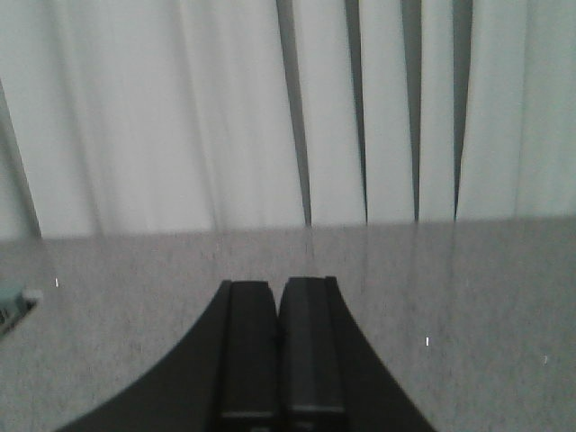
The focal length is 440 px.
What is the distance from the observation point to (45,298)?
0.63 meters

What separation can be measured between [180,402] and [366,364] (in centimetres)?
3.3

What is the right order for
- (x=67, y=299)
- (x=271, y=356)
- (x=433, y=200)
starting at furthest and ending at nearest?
(x=433, y=200), (x=67, y=299), (x=271, y=356)

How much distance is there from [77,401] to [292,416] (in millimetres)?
460

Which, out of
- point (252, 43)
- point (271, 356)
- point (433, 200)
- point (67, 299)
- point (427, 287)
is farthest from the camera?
point (433, 200)

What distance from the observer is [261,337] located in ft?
0.30

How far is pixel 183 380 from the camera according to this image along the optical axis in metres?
0.07

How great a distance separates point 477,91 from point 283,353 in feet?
2.17

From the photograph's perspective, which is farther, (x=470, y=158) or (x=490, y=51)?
(x=470, y=158)

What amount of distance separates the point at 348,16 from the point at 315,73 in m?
0.09

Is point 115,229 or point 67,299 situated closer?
point 67,299

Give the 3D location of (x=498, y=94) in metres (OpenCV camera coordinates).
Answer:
(0.322, -0.151, 0.654)

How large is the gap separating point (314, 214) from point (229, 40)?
312 millimetres

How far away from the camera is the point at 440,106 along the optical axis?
0.67 meters

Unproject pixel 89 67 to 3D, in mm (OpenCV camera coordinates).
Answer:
(-298, -209, 713)

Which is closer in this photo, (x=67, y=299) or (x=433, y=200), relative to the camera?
(x=67, y=299)

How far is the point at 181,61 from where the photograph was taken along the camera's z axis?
2.329ft

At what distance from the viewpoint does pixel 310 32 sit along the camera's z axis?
0.65 m

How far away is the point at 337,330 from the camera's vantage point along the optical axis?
0.300ft

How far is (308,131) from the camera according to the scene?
70.8 cm

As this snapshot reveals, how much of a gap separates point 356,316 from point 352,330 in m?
0.46

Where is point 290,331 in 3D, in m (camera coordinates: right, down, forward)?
(0.003, 0.027, 0.090)

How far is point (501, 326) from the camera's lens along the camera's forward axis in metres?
0.50
